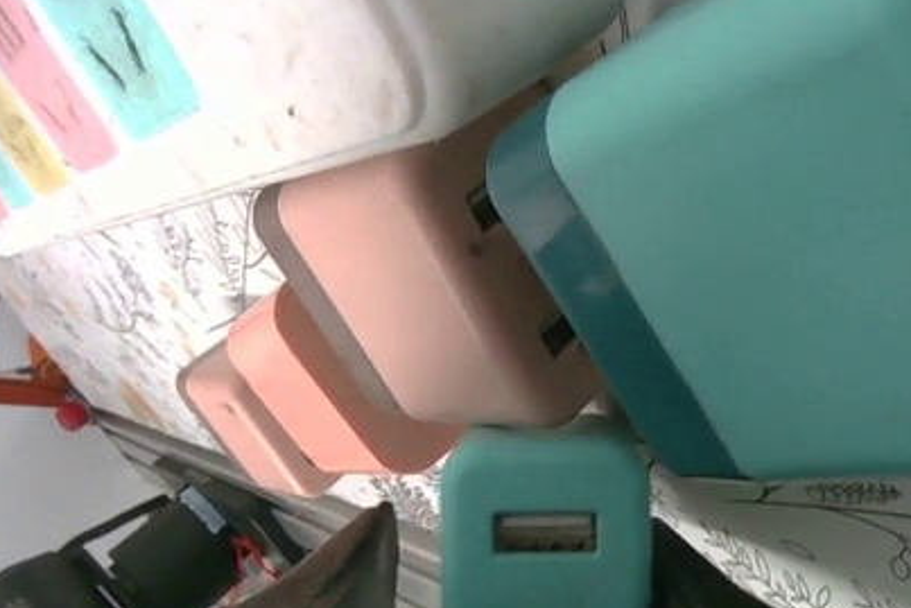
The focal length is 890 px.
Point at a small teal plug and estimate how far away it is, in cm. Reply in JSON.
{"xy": [545, 593], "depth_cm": 11.2}
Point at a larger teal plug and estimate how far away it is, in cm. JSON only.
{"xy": [857, 177], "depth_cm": 5.5}
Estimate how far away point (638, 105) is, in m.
0.063
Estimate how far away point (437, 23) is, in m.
0.070
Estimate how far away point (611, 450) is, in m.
0.109
